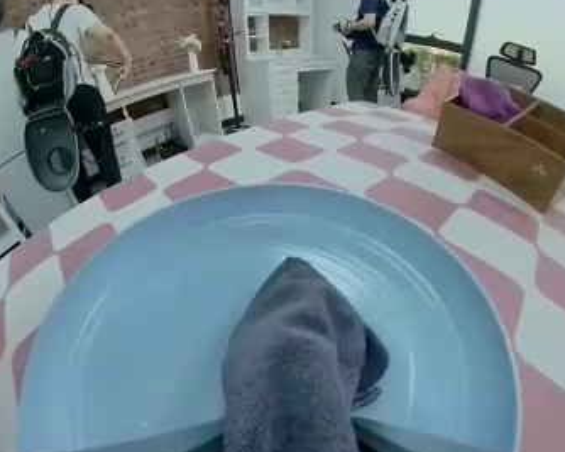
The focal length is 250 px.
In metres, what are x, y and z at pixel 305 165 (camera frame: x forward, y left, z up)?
(0.316, -0.027, 0.074)

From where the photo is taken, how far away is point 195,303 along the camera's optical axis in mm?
154

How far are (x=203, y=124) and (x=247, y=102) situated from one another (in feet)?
2.088

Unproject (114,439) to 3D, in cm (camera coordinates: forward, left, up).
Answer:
(8.5, 8.7, -9.7)

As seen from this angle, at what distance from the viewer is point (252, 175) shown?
30.2 centimetres

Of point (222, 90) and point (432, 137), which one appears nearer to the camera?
point (432, 137)

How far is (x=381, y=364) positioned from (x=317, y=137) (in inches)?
13.97

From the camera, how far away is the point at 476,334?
0.108 m

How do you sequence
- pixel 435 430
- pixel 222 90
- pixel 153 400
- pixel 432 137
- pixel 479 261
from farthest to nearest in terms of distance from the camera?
pixel 222 90, pixel 432 137, pixel 479 261, pixel 153 400, pixel 435 430

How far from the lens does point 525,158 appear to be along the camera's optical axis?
0.239 meters

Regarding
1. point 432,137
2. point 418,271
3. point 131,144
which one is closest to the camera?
point 418,271

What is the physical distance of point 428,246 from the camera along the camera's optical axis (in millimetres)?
151

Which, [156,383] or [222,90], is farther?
[222,90]

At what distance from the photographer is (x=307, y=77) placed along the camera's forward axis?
10.691ft

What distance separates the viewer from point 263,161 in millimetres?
330

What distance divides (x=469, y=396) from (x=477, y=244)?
15.1 cm

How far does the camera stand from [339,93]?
11.596 ft

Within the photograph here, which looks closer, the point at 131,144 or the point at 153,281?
the point at 153,281

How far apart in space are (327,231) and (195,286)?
9.9cm

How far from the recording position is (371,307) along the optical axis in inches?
5.63

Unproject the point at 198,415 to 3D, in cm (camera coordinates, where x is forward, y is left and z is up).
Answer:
(9.8, 4.3, -8.8)

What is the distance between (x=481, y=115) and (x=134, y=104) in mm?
2962

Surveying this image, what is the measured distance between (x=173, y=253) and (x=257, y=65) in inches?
120.60
